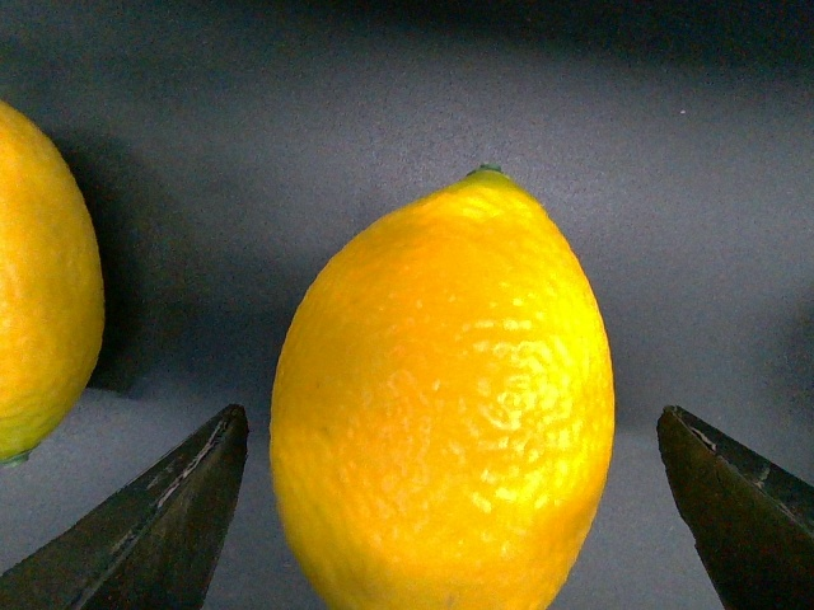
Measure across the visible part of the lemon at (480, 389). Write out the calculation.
Physical size ≈ 5.7 cm
Endpoints: (274, 389), (614, 389)
Size in the image = 614 − 274 = 340 px
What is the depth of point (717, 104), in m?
0.13
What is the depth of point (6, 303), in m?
0.09
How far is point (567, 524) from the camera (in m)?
0.07
